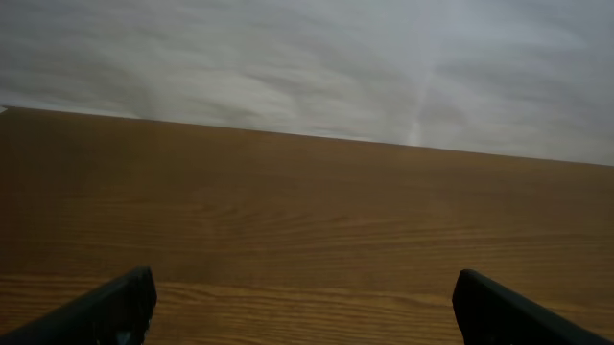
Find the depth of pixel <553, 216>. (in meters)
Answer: Estimated at 0.477 m.
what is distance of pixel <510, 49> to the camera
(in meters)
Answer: It's about 0.561 m away.
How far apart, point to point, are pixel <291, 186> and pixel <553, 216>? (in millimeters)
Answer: ~408 mm
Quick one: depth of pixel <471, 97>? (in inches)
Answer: 23.9 in from the camera.
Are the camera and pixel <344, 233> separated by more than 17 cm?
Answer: Yes.
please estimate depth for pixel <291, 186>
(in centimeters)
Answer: It's roughly 46.2 cm from the lens.
